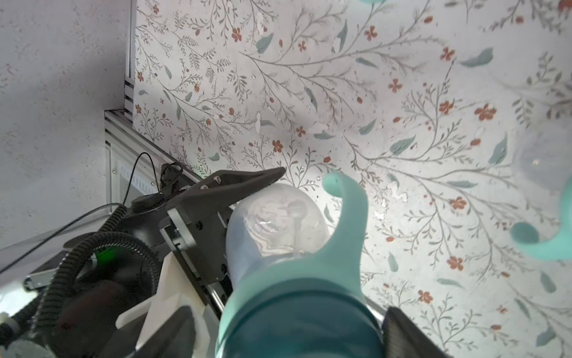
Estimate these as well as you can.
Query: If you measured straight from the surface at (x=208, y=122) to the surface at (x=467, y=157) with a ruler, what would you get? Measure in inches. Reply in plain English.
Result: Measured point to point, the surface at (x=208, y=122) and the surface at (x=467, y=157) are 15.1 inches apart.
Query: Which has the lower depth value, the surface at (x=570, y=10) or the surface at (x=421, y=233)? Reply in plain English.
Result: Checking the surface at (x=570, y=10) against the surface at (x=421, y=233), the one with less depth is the surface at (x=570, y=10).
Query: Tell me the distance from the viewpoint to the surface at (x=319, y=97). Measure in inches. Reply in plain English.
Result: The surface at (x=319, y=97) appears at a camera distance of 13.0 inches.
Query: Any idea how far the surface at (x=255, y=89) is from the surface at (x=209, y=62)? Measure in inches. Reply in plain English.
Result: The vector from the surface at (x=255, y=89) to the surface at (x=209, y=62) has a length of 3.8 inches.
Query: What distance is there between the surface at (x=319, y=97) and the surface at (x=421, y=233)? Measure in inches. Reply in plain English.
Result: The distance of the surface at (x=319, y=97) from the surface at (x=421, y=233) is about 8.3 inches.
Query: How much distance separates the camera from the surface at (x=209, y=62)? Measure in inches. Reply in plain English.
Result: Seen from the camera, the surface at (x=209, y=62) lies at a depth of 15.9 inches.
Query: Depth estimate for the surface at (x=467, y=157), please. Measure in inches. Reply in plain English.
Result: The surface at (x=467, y=157) sits 10.6 inches from the camera.
